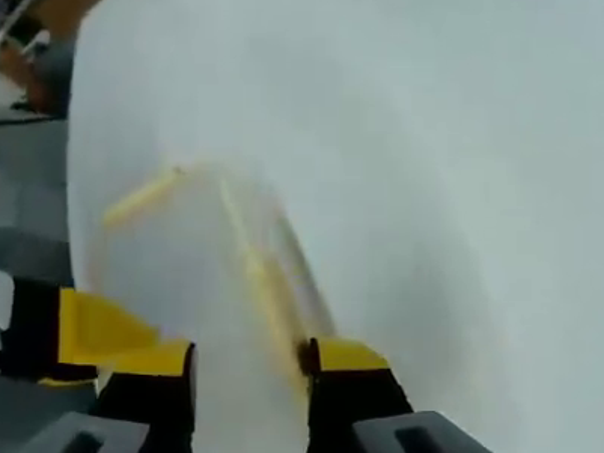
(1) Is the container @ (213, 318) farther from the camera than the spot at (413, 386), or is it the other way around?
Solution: The container @ (213, 318).
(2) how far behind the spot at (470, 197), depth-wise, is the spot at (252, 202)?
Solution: 4.4 cm.
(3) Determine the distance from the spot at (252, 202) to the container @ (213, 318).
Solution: 8.6 cm.
